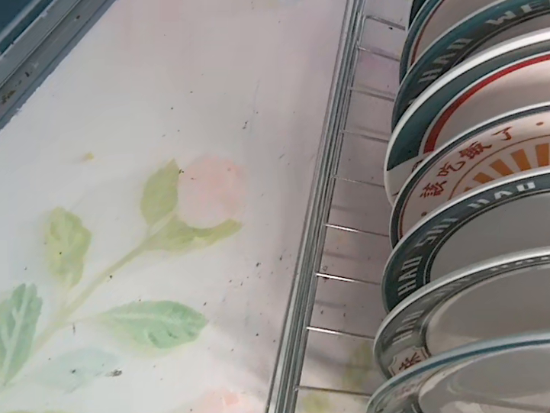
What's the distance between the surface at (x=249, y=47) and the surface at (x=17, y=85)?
Roughly 155 mm.
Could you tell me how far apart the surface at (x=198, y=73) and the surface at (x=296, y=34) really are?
Roughly 73 mm.
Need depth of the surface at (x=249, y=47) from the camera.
Roughly 380 mm.
